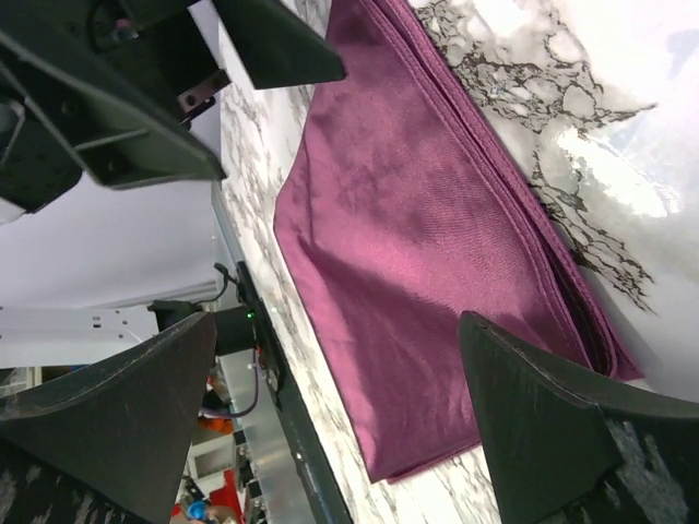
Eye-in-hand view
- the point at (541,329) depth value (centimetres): 16
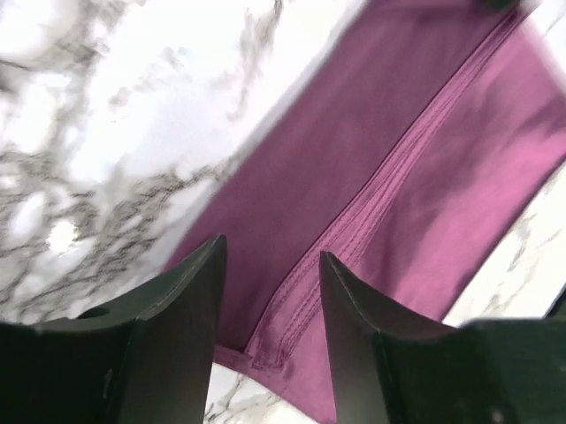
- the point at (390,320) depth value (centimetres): 8
